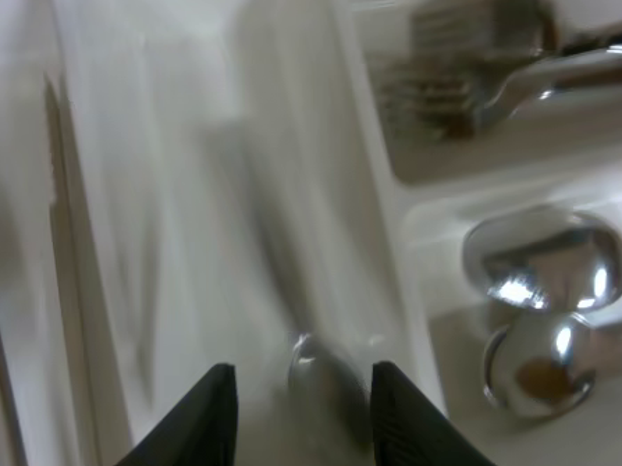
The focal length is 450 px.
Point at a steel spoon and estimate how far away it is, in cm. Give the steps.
Position in the image: (548, 260)
Edge pixels: (607, 224), (607, 305)
Apparent size = 305 - 224 = 81 px
Real size ≈ 3.4 cm
Distance = focal length × real size / apparent size = 450 × 3.4 / 81 = 18.9 cm
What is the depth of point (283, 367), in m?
0.175
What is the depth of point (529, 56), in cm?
19.0
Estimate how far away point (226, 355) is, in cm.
17.3
